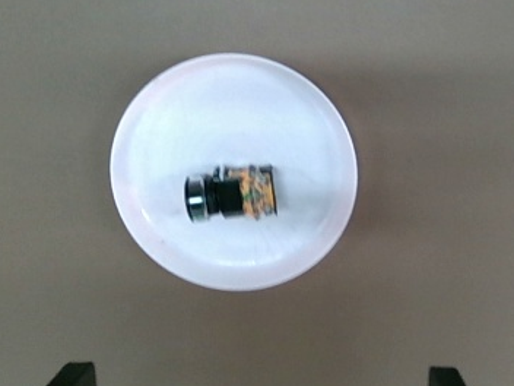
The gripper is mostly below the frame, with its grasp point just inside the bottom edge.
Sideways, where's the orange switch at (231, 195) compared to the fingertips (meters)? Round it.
left by 0.04 meters
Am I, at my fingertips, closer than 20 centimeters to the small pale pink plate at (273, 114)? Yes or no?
no
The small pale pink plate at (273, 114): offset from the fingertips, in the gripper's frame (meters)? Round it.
left by 0.01 meters, up by 0.07 meters, forward by 0.27 meters
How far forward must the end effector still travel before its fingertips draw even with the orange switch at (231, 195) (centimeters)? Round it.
26 centimeters
